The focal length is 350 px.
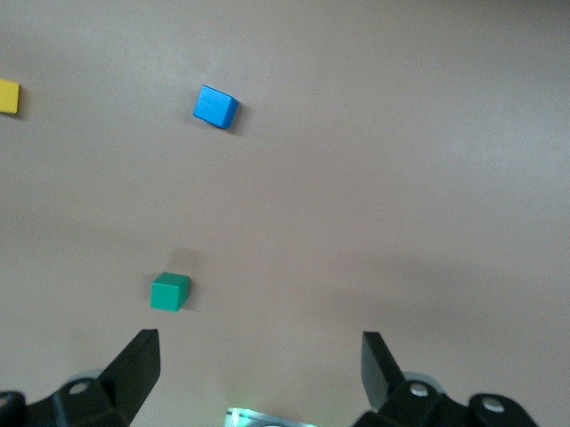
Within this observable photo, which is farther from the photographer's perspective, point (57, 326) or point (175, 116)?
point (57, 326)

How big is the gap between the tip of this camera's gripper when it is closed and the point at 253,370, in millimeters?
552

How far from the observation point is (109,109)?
0.578 metres

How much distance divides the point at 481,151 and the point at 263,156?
1.170 ft

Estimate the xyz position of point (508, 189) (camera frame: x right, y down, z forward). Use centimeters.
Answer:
(36.6, -4.3, 56.6)

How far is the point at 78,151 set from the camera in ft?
1.954

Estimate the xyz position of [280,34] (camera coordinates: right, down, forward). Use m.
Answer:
(-0.010, -0.284, 0.539)

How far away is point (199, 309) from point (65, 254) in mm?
269

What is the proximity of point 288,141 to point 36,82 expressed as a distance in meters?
0.437

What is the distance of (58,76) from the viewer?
1.875 ft

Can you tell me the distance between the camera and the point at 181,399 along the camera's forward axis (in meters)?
0.681

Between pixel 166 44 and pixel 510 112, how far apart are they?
0.560 metres

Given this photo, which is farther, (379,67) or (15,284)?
(15,284)

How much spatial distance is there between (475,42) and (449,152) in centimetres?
16.9

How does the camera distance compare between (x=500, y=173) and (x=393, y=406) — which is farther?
(x=500, y=173)

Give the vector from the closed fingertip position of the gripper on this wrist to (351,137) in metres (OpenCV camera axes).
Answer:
(0.116, -0.187, 0.400)

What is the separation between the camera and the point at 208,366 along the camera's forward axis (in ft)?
2.173

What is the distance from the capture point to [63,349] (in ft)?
2.203

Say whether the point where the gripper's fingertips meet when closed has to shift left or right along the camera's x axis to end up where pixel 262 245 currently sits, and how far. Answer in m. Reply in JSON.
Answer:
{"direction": "left", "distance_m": 0.033}

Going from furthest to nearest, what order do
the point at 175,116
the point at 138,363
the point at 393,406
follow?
the point at 175,116
the point at 138,363
the point at 393,406

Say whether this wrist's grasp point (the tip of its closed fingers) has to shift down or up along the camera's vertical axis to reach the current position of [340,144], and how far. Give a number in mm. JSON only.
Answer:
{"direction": "up", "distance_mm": 176}

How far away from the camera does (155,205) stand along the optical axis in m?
0.607

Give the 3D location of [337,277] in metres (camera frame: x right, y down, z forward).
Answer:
(0.090, 0.112, 0.614)

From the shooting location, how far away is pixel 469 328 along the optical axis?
2.035 ft

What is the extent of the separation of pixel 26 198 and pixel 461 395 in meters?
0.885

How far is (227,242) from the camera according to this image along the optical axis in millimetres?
612

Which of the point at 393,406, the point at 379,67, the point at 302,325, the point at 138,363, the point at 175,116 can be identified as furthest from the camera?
the point at 302,325
